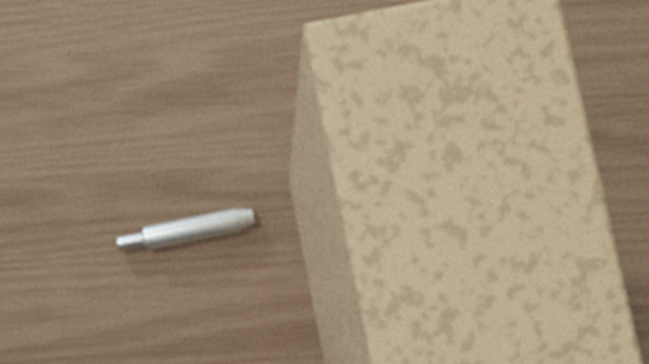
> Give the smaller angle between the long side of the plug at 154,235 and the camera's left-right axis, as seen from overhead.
12°
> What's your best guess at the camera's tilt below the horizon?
83°
